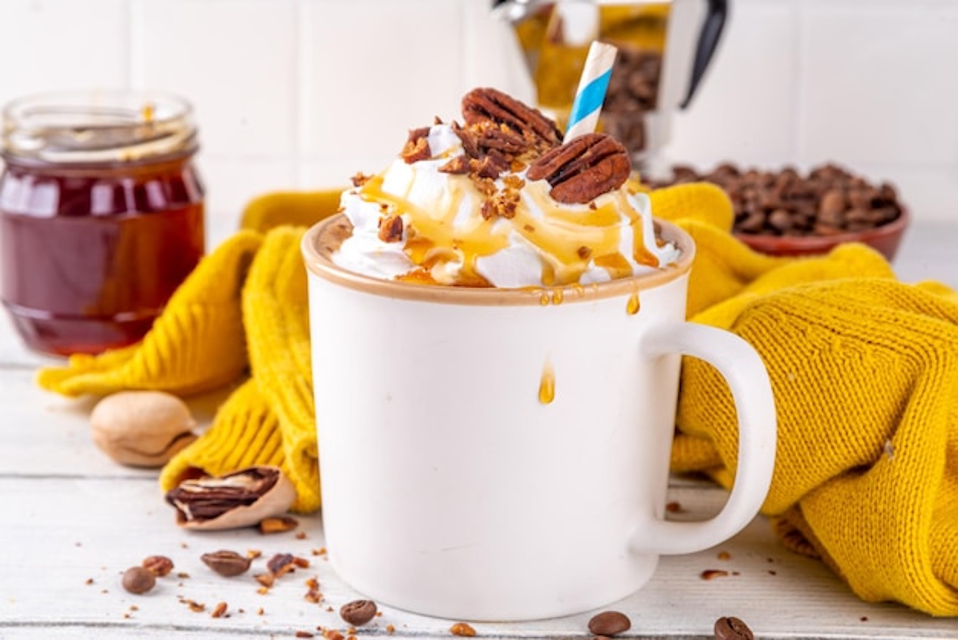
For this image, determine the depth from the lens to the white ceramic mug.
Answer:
510 millimetres.
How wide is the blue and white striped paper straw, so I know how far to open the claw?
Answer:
7 millimetres.
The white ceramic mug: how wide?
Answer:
79 millimetres.
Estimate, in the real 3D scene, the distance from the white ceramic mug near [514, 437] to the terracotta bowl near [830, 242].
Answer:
245 millimetres.
